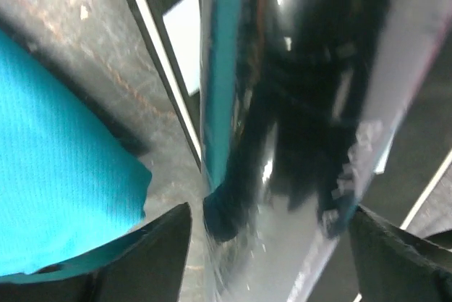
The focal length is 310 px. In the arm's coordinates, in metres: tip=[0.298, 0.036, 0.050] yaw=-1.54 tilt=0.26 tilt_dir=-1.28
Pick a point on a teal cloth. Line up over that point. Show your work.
Teal cloth: at (58, 182)
Where the gripper would land: (258, 174)
Gap right in the picture ≈ -0.086 m
Gap up in the picture ≈ 0.023 m (as if seen from straight overhead; perspective puts the point's pixel below the landing spot)
Picture right, in the arm's axes = (cos(yaw), sin(yaw)) = (cos(-1.54), sin(-1.54)) = (0.031, -1.000)
Picture up, in the arm's axes = (-sin(yaw), cos(yaw)) = (1.000, 0.031)
Move = gap right * picture right + gap up * picture up = -0.086 * (0.031, -1.000) + 0.023 * (1.000, 0.031) = (0.020, 0.087) m
Goal = tip + move = (0.298, 0.036) + (0.020, 0.087) = (0.318, 0.123) m
Distance to move = sqrt(0.020^2 + 0.087^2) = 0.089 m
Lined up to begin with (within 0.02 m)? 0.089 >= 0.02, so no
